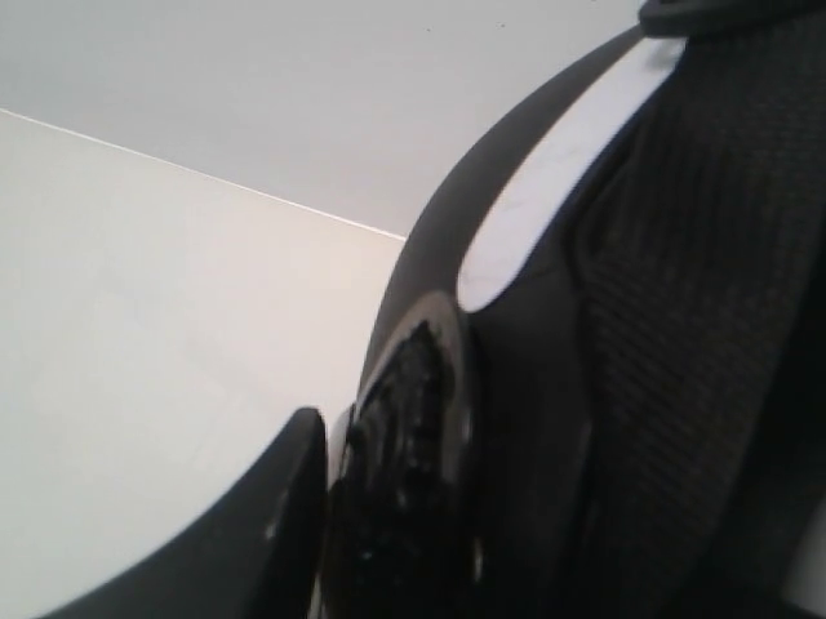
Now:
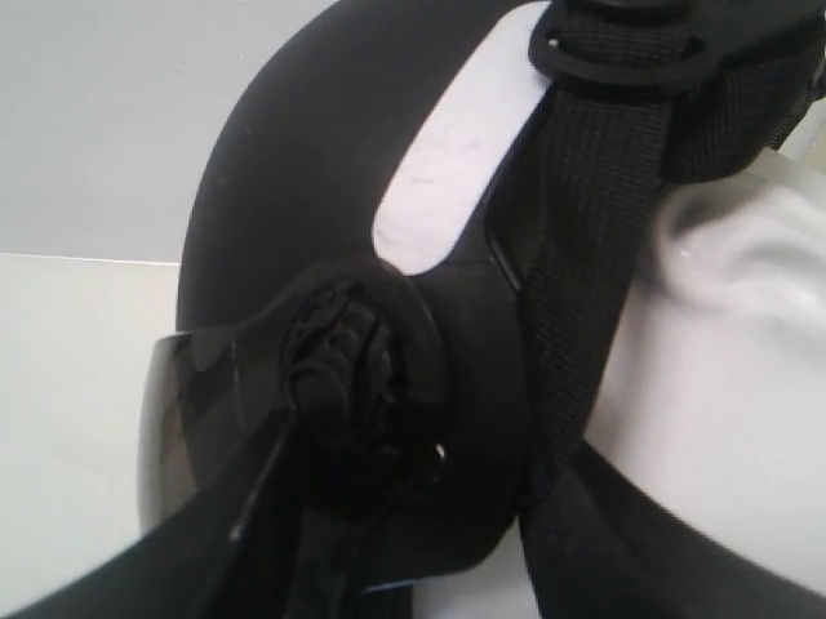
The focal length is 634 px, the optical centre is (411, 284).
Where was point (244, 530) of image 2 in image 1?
on the gripper
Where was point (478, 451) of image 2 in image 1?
moved
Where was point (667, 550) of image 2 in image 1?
on the gripper
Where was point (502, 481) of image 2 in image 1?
on the gripper
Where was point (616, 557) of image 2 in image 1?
on the gripper
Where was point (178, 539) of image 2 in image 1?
on the gripper
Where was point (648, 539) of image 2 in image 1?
on the gripper
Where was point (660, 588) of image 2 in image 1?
on the gripper
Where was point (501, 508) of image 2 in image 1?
on the gripper
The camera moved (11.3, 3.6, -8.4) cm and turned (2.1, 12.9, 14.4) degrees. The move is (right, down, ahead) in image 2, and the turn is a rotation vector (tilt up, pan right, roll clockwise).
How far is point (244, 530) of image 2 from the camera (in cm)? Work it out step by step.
Match in image 1: it moves with the camera, so can't triangulate
Depth ≈ 7.7 cm
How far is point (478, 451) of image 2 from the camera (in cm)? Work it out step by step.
Match in image 1: it moved, so can't triangulate
Depth ≈ 8.9 cm
